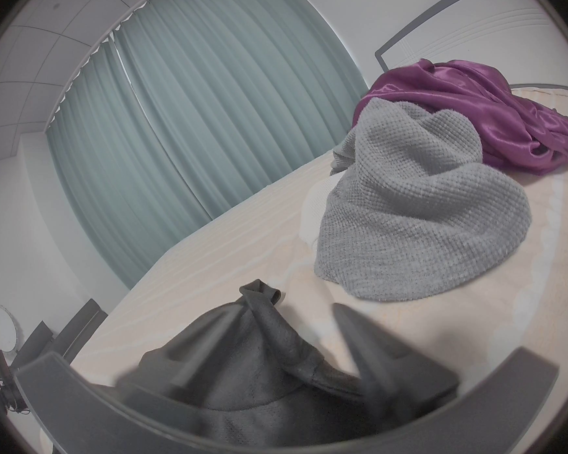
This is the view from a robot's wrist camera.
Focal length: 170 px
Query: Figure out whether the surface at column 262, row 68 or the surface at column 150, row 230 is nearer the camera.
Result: the surface at column 262, row 68
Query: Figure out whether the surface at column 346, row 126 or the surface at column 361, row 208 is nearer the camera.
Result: the surface at column 361, row 208
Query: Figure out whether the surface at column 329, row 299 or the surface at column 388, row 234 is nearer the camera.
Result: the surface at column 388, row 234
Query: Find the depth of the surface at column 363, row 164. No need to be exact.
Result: 10 cm
